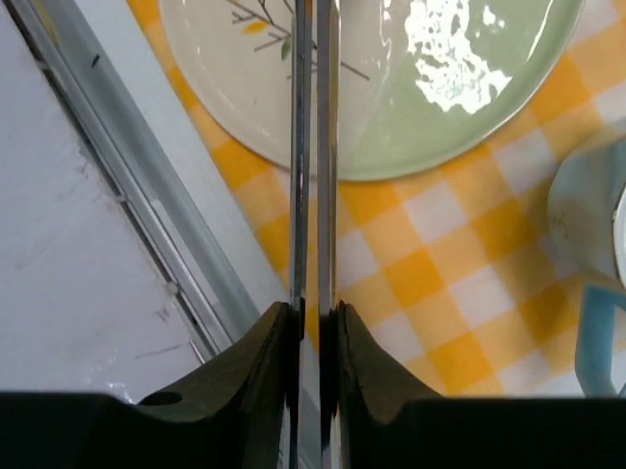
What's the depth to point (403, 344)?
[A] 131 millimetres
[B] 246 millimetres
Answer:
[B]
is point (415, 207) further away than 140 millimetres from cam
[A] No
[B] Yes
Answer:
[B]
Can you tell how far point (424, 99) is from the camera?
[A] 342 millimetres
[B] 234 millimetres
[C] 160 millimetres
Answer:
[B]
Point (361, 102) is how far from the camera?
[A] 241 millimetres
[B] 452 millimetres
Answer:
[A]
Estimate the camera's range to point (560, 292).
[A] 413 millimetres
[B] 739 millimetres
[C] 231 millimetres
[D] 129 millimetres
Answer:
[C]
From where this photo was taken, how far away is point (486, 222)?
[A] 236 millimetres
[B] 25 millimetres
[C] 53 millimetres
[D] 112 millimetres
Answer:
[A]
